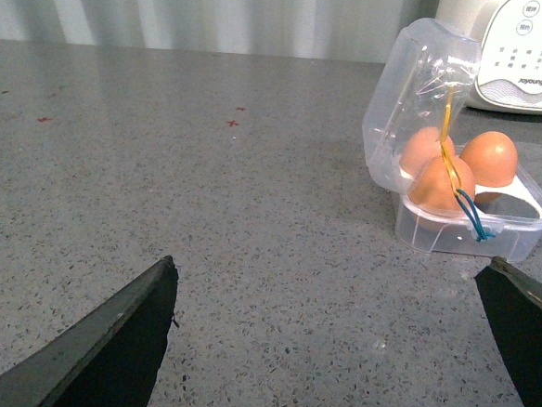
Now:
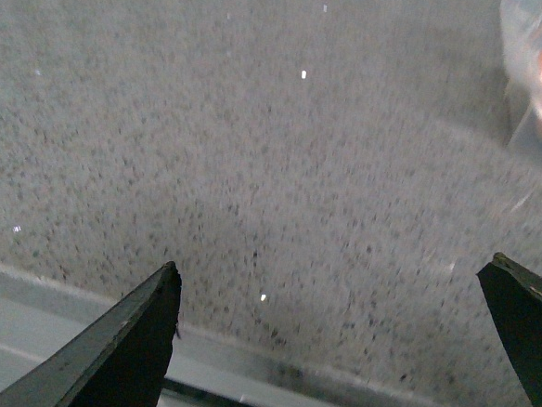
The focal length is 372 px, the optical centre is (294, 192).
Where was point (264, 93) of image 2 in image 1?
[184, 222]
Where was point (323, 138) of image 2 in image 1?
[240, 255]
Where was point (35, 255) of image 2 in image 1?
out of view
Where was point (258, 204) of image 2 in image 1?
[185, 327]
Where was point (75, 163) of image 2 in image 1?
out of view
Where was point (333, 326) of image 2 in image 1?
out of view
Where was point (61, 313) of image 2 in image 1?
out of view
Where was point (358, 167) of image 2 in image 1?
[272, 275]
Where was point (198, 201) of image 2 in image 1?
hidden
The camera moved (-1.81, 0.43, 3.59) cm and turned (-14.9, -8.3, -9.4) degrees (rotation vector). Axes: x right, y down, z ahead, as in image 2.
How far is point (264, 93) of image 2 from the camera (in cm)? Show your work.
In image 1: (184, 222)
Lens distortion: small
Corrected for the turn = (184, 222) rotated by (14.9, 8.3, 9.4) degrees = (244, 111)
Disparity in x = 244 - 264 = -20 px
Pixels from centre = 244 - 294 = -50 px
Depth = (focal length * move right - pixels from centre * move ahead) / disparity = (372 * (-1.81) - (-50) * 3.59) / (-20) = (-673.32 - (-179.5)) / (-20) = -493.82 / (-20) = 24.7 cm
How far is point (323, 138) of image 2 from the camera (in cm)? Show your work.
In image 1: (240, 255)
Lens distortion: small
Corrected for the turn = (240, 255) rotated by (14.9, 8.3, 9.4) degrees = (293, 153)
Disparity in x = 293 - 323 = -30 px
Pixels from centre = 293 - 294 = -1 px
Depth = (focal length * move right - pixels from centre * move ahead) / disparity = (372 * (-1.81) - (-1) * 3.59) / (-30) = (-673.32 - (-3.59)) / (-30) = -669.73 / (-30) = 22.3 cm
